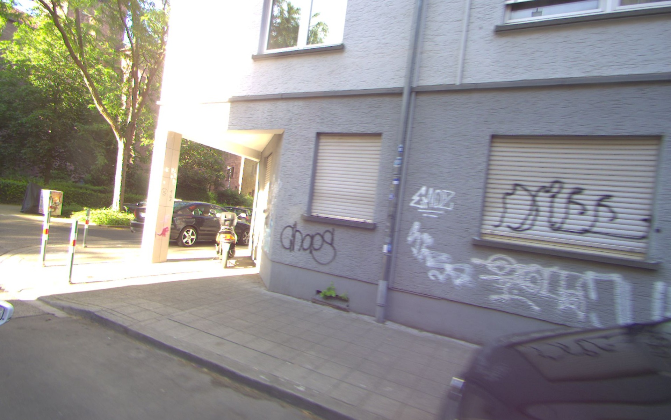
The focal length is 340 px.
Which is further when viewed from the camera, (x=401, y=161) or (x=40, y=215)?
(x=40, y=215)

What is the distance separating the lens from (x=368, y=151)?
5.44 m

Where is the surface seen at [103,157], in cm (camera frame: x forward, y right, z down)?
(2184, -1481, -377)

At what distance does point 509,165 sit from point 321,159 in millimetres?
2851

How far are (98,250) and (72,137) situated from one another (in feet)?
50.1

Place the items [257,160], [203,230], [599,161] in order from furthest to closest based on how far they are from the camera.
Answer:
[203,230] > [257,160] > [599,161]

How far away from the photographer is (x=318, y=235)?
570 centimetres

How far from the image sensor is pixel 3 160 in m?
19.0

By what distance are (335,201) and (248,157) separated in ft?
16.9

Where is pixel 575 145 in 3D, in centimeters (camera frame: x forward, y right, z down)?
(430, 297, -89)

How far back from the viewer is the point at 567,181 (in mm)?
4310

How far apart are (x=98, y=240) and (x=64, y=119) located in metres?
14.4

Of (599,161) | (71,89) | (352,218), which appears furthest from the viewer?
(71,89)

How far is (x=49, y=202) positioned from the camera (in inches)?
588

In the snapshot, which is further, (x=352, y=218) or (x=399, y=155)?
(x=352, y=218)

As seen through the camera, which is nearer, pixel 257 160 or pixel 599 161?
pixel 599 161

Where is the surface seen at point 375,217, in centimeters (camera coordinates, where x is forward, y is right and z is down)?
(527, 58, -3)

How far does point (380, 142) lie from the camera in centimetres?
539

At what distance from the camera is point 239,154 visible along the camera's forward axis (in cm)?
961

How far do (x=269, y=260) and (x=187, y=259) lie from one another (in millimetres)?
3210

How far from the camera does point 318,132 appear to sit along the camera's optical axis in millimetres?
5789

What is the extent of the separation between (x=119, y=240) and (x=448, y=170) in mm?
10505

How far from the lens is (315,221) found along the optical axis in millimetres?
5703
